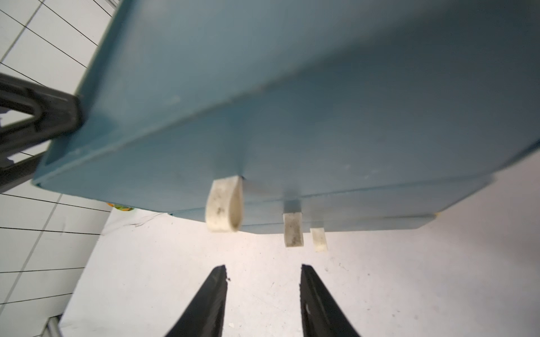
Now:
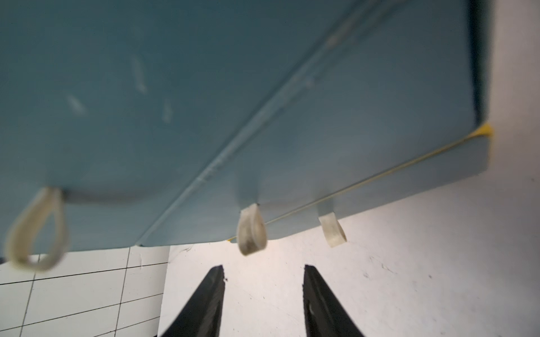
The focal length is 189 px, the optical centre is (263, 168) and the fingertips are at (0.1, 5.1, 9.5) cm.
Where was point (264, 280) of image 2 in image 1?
[234, 265]
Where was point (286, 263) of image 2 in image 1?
[260, 253]
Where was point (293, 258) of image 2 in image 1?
[267, 250]
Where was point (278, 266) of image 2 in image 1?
[251, 254]
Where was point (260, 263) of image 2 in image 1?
[233, 250]
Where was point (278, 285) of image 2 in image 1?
[247, 271]
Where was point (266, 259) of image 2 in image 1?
[239, 247]
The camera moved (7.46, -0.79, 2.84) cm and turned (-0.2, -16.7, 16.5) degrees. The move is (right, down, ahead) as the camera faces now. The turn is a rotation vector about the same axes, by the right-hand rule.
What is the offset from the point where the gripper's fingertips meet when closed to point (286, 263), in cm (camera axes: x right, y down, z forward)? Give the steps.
In image 1: (260, 253)
Lens distortion: small
Corrected for the turn = (260, 253) rotated by (0.2, 16.7, -16.5) degrees = (342, 246)
Shift in x = 342 - 286 = 56 px
Pixels from centre = 342 - 263 = 79 px
Depth = (focal length × move right - pixels from centre × move ahead) / shift = (189 × 7.46 - 79 × 2.84) / 56 = (1409.94 - 224.36) / 56 = 1185.58 / 56 = 21.2 cm
Right of the camera ≈ 2.7 cm
Down from the camera ≈ 9.9 cm
Offset = (right, down, depth) - fingertips = (2.7, 9.9, 21.2) - (0.1, 5.1, 9.5) = (2.6, 4.8, 11.7) cm
Between the fingers? no
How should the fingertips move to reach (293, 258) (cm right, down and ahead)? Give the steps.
In image 1: (267, 250)
Lens distortion: small
Corrected for the turn = (267, 250) rotated by (0.2, 16.7, -16.5) degrees = (349, 242)
Shift in x = 349 - 293 = 56 px
Pixels from centre = 349 - 263 = 86 px
Depth = (focal length × move right - pixels from centre × move ahead) / shift = (189 × 7.46 - 86 × 2.84) / 56 = (1409.94 - 244.24) / 56 = 1165.7 / 56 = 20.8 cm
Right of the camera ≈ 3.4 cm
Down from the camera ≈ 9.3 cm
Offset = (right, down, depth) - fingertips = (3.4, 9.3, 20.8) - (0.1, 5.1, 9.5) = (3.3, 4.2, 11.3) cm
Between the fingers? no
